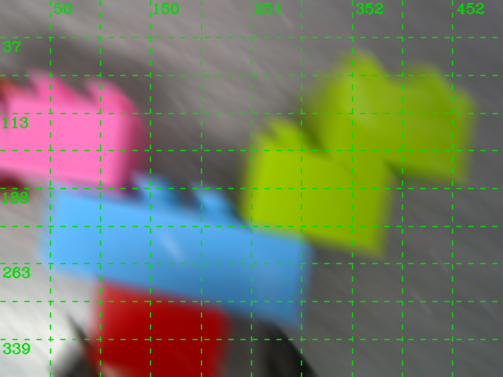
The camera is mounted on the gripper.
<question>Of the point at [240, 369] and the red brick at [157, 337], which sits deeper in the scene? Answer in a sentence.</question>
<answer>Of the point at [240, 369] and the red brick at [157, 337], the one farther from the camera is the point at [240, 369].</answer>
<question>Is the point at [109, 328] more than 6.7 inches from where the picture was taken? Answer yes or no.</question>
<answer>No.</answer>
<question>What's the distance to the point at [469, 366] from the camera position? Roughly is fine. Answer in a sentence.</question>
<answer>From where the picture was taken, the point at [469, 366] is about 5 inches away.</answer>
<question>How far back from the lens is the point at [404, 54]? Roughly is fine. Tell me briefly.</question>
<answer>The point at [404, 54] is at a depth of 4 inches.</answer>
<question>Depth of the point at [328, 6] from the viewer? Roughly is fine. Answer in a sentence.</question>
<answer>The picture puts the point at [328, 6] at a depth of 4 inches.</answer>
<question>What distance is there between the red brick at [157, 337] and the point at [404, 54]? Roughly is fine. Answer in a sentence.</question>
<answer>A straight line from the red brick at [157, 337] to the point at [404, 54] would be 4 inches long.</answer>
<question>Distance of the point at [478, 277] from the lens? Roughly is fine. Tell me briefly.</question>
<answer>The depth of the point at [478, 277] is 4 inches.</answer>
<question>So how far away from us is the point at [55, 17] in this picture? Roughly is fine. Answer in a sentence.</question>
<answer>In camera coordinates, the point at [55, 17] has a depth of 4 inches.</answer>
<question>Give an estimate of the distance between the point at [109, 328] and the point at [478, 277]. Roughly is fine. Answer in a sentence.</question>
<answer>distance from the point at [109, 328] to the point at [478, 277] is roughly 4 inches</answer>
